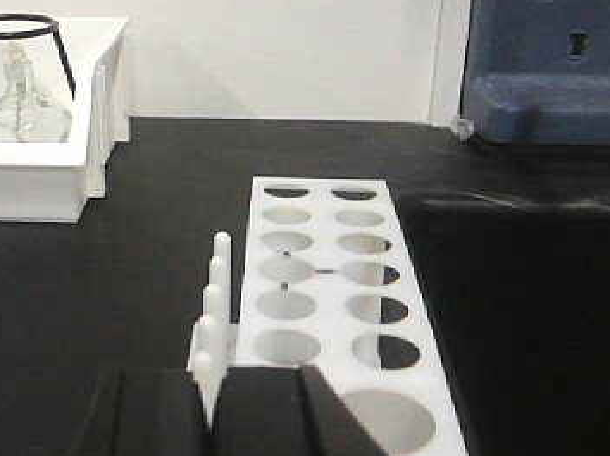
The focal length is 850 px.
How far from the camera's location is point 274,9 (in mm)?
820

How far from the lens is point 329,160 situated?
0.757 m

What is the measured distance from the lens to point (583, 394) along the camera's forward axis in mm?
736

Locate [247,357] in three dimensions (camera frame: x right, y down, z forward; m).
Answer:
(-0.020, 0.045, 0.297)

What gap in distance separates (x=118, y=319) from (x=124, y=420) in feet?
1.328

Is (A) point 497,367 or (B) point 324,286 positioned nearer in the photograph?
(B) point 324,286

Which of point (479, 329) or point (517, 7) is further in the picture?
point (517, 7)

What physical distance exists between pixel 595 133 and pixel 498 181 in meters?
0.103

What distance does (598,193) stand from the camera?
2.304ft

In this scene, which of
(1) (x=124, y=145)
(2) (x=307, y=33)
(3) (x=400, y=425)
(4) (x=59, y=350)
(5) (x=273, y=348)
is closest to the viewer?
(3) (x=400, y=425)

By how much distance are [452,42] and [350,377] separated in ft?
1.974

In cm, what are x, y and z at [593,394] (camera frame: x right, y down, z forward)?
(23.2, 13.6, 73.6)

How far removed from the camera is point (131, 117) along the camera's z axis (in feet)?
2.796

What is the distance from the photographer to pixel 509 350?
720mm

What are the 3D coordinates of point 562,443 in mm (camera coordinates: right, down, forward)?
(213, 180, 754)

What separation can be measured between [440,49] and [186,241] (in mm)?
369

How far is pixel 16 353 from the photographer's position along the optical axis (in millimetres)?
455

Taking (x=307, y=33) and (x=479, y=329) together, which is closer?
(x=479, y=329)

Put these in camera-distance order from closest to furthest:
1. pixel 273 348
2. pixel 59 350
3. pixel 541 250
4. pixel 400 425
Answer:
pixel 400 425
pixel 273 348
pixel 59 350
pixel 541 250

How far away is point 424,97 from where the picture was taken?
860 millimetres

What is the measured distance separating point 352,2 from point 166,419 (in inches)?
29.99

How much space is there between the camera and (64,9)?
2.662ft

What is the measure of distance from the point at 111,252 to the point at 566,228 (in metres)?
0.345
